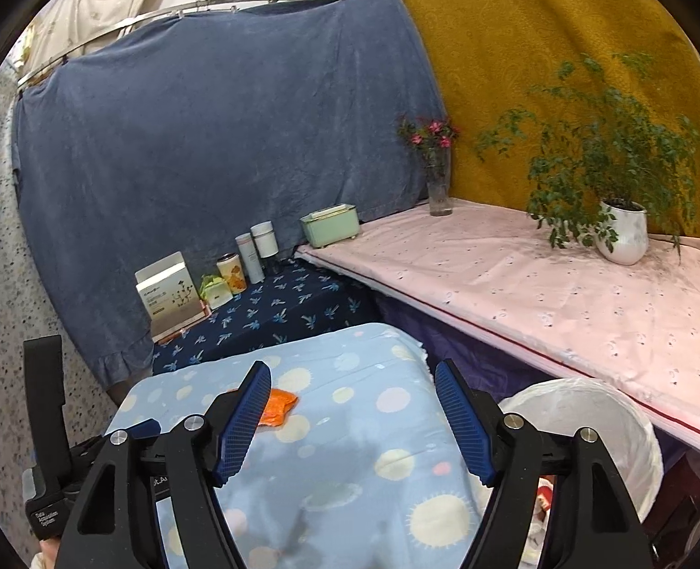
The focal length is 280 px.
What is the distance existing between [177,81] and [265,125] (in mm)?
406

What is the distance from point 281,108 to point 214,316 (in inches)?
31.16

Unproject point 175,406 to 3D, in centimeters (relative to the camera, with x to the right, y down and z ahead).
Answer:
(-34.8, 23.8, 44.7)

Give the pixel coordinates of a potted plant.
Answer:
(623,231)

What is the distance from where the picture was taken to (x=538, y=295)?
1.457 ft

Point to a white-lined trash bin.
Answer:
[623, 445]

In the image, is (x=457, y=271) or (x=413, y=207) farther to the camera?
(x=413, y=207)

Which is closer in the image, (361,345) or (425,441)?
(425,441)

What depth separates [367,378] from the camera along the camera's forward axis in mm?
427

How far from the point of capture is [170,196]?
32.12 inches

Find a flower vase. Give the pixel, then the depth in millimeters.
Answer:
[438, 183], 1066 millimeters

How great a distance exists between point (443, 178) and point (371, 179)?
30.6cm

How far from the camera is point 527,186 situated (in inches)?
33.43

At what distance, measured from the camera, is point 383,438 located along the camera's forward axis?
1.038 feet

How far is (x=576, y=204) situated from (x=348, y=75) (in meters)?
0.968

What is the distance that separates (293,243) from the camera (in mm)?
1118

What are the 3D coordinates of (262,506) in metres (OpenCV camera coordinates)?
(-0.106, 0.263, 0.248)

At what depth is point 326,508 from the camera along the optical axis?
23.9 cm

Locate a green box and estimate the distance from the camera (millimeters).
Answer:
(331,225), 973 millimeters

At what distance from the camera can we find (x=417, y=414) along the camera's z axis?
0.339 metres

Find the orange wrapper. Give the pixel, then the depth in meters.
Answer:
(281,405), 0.381 meters

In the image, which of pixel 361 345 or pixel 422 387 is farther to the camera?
pixel 361 345

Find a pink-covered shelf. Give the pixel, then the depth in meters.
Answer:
[557, 289], 0.443 meters
